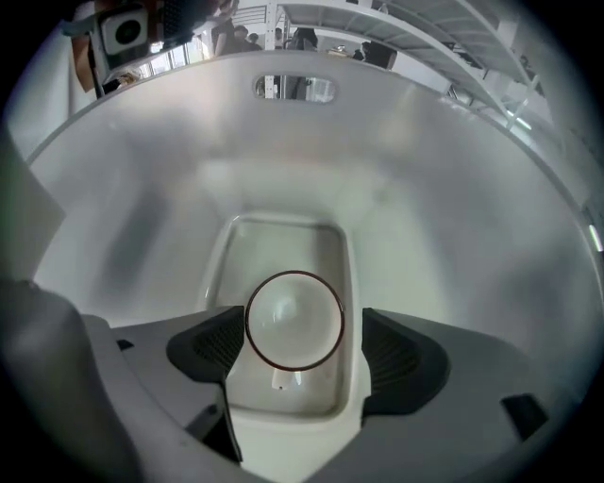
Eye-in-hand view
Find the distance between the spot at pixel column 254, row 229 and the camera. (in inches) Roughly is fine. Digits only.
10
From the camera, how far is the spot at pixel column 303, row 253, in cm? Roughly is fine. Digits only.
23
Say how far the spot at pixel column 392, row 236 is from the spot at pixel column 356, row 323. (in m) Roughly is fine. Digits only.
0.19
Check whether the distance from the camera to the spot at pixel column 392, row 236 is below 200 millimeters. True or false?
False
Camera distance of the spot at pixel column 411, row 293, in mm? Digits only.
218
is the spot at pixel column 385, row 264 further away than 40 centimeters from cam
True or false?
False
